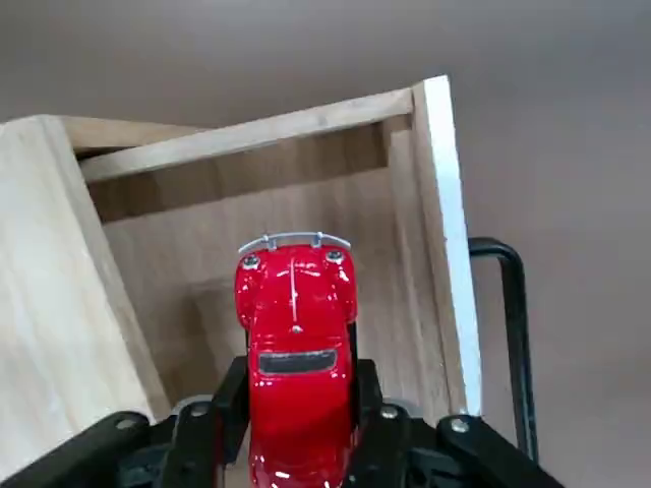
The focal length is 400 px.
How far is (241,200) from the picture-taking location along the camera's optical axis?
0.210 meters

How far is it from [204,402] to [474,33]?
12.41 inches

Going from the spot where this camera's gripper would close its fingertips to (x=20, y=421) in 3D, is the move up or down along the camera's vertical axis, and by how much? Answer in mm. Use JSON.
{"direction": "down", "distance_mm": 18}

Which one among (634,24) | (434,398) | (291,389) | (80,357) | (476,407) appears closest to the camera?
(291,389)

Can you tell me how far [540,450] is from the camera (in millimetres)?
386

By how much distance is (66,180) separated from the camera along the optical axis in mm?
134

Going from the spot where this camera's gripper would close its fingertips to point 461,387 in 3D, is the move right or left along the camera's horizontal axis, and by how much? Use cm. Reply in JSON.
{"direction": "right", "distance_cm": 6.9}

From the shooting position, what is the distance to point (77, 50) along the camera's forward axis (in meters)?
0.315

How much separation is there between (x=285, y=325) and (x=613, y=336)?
1.166 feet

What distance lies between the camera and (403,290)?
0.725 ft

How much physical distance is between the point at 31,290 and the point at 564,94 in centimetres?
36.1

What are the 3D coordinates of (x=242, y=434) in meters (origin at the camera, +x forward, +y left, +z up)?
(0.128, 0.028, -0.061)

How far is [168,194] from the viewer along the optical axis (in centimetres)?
20.6

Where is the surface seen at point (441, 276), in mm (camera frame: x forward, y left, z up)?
(174, -50, -12)

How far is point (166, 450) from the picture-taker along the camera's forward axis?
0.090 meters

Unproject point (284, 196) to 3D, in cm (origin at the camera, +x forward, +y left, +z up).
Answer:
(21.1, 2.3, 2.8)

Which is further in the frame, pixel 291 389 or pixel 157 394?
pixel 157 394

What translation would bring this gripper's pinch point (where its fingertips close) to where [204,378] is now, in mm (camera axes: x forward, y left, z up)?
(73, 63, -25)

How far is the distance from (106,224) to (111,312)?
0.272 feet

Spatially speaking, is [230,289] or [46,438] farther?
[230,289]

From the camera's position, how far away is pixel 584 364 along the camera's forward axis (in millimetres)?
361

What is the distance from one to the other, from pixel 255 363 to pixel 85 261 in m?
0.072

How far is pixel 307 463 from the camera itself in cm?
12.5

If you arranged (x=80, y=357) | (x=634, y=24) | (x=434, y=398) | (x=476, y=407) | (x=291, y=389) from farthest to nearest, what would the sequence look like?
1. (x=634, y=24)
2. (x=434, y=398)
3. (x=476, y=407)
4. (x=80, y=357)
5. (x=291, y=389)

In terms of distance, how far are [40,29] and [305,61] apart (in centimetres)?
21.4

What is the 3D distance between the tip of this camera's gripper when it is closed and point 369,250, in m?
0.086

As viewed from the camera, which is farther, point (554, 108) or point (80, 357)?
point (554, 108)
